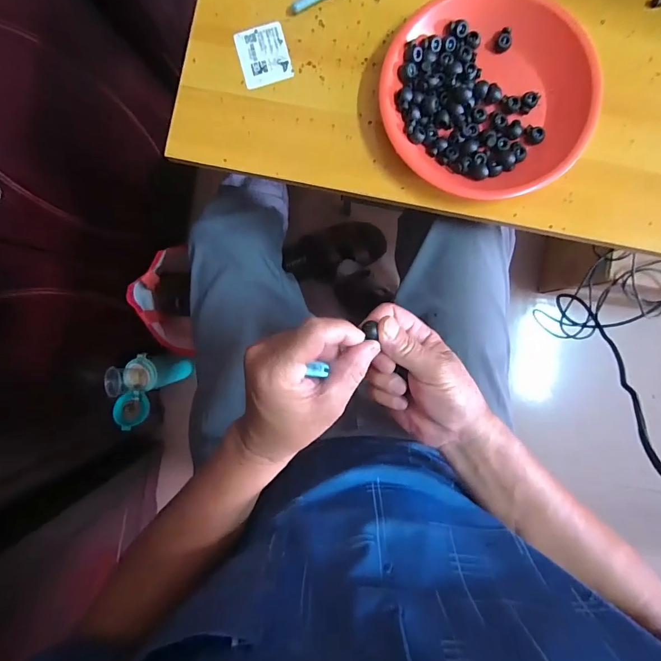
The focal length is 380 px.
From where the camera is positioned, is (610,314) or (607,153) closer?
(607,153)

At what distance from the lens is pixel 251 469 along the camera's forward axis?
305 mm

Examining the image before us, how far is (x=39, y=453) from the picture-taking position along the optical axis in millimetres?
539

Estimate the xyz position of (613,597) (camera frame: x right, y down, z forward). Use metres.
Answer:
(0.212, 0.199, 0.296)

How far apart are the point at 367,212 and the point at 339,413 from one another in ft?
2.116

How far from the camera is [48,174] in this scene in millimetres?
544

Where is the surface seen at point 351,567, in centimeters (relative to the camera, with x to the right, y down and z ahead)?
(1.5, 16.0, 26.7)

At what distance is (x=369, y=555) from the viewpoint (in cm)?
27.5

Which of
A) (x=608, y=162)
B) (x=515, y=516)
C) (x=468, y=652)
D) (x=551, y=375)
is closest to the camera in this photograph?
(x=468, y=652)

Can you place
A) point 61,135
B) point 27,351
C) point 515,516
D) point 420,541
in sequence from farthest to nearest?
point 61,135
point 27,351
point 515,516
point 420,541

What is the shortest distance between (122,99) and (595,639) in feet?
2.632

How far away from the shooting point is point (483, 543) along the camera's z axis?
0.292m

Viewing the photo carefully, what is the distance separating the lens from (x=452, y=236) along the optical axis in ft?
1.367

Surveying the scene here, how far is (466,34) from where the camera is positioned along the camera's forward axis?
0.358 m

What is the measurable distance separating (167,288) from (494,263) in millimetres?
627

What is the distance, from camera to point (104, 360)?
643mm

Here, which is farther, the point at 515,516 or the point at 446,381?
the point at 515,516

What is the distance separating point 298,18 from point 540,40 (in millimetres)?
236

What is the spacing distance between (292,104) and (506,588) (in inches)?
17.45

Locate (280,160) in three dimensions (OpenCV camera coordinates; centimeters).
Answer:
(-5.0, -17.2, 38.2)

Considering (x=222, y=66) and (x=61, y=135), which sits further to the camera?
(x=61, y=135)

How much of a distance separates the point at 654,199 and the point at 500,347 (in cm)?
20.2

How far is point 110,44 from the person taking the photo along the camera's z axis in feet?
1.767
